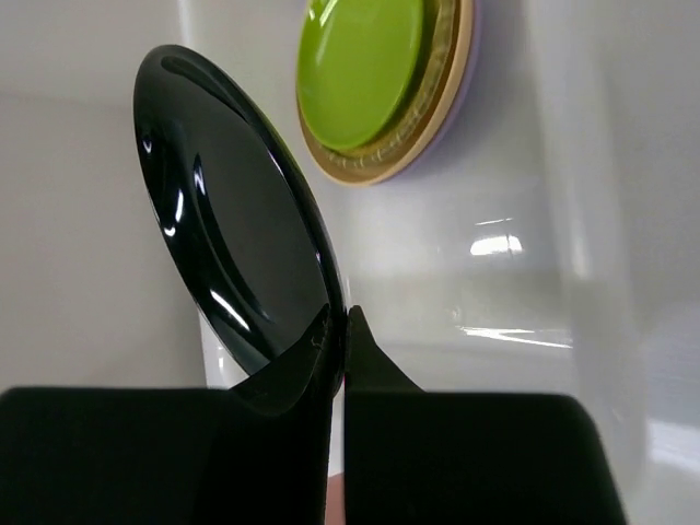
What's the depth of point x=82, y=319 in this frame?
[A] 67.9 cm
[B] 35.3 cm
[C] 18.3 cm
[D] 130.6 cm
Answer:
[A] 67.9 cm
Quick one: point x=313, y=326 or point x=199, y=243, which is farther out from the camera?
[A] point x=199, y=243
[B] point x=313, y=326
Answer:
[A] point x=199, y=243
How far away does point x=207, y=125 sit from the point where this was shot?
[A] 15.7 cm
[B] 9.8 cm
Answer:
[A] 15.7 cm
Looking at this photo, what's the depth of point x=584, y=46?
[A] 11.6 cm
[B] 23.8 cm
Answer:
[B] 23.8 cm
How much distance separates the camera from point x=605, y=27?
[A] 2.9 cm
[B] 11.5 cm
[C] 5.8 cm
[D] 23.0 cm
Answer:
[D] 23.0 cm
